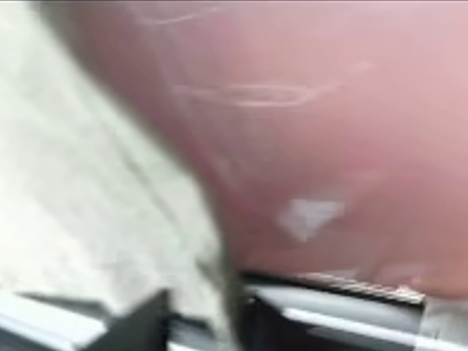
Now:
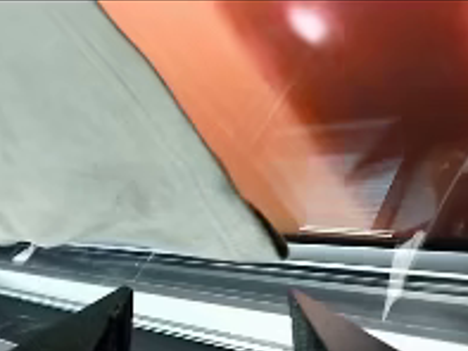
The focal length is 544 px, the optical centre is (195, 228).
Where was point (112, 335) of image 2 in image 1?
on the gripper
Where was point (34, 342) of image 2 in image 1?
on the gripper
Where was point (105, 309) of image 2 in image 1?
on the gripper
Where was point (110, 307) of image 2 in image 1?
on the gripper
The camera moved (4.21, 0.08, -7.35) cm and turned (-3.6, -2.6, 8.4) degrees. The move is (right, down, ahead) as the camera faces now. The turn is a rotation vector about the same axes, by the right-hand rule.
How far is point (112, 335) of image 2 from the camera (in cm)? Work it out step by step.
Same point in image 1: it moves with the camera, so can't triangulate
Estimated depth ≈ 17.1 cm
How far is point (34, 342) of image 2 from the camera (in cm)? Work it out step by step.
Same point in image 1: it moves with the camera, so can't triangulate
Estimated depth ≈ 14.3 cm
